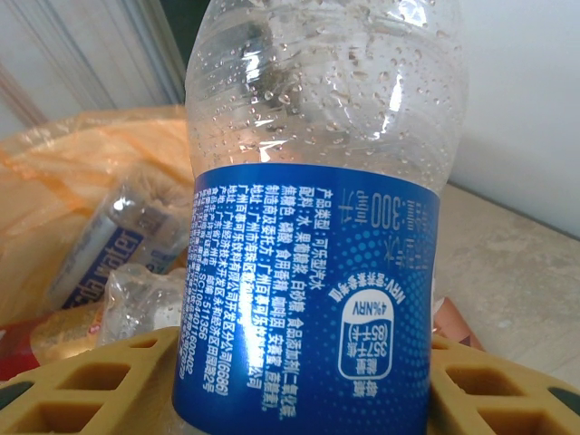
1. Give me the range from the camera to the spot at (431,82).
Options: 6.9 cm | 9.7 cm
6.9 cm
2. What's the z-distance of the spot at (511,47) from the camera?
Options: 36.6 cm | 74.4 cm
36.6 cm
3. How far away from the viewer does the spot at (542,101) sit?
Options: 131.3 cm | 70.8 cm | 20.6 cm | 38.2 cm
38.2 cm
